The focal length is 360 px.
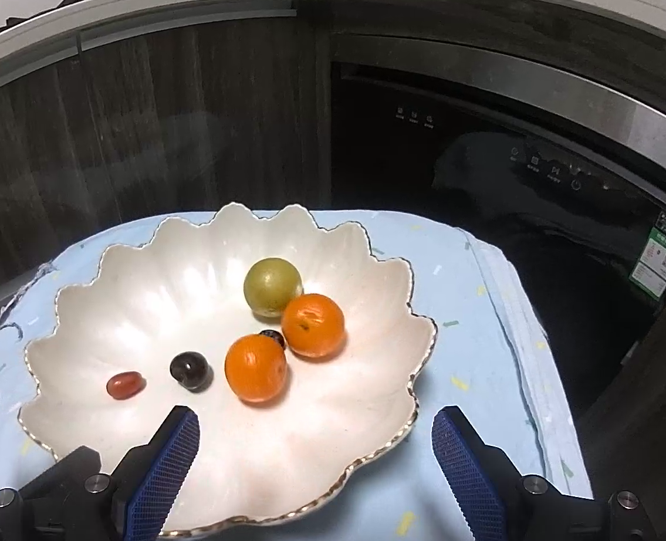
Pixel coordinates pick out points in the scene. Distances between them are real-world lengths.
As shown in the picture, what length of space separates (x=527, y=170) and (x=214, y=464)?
1.385 ft

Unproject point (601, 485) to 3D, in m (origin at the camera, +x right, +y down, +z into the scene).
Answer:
(0.402, 0.294, 0.346)

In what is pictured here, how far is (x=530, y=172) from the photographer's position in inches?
14.26

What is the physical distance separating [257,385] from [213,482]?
6.9cm

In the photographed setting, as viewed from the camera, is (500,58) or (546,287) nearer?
(500,58)

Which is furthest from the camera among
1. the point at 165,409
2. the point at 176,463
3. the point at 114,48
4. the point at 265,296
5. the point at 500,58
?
the point at 114,48

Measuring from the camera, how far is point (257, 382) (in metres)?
0.215

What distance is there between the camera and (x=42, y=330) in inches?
11.25

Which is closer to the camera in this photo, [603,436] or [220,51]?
[603,436]

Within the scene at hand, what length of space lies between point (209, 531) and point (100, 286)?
0.237 m

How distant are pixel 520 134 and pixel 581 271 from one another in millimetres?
171

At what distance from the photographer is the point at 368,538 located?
6.43 inches

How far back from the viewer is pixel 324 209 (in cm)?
77.7

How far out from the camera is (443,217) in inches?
20.34

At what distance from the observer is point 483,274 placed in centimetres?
34.1

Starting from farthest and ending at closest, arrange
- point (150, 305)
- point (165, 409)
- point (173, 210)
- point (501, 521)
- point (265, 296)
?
point (173, 210), point (150, 305), point (265, 296), point (165, 409), point (501, 521)

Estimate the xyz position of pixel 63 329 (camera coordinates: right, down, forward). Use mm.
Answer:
(-214, 41, 225)

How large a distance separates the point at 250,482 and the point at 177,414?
119mm

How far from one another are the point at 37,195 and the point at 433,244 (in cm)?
57.2

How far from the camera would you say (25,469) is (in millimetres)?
170

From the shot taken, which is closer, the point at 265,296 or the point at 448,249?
the point at 265,296

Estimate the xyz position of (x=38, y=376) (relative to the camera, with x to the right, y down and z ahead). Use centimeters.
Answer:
(-20.5, 6.8, 18.1)

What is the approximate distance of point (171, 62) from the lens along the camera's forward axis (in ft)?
1.476
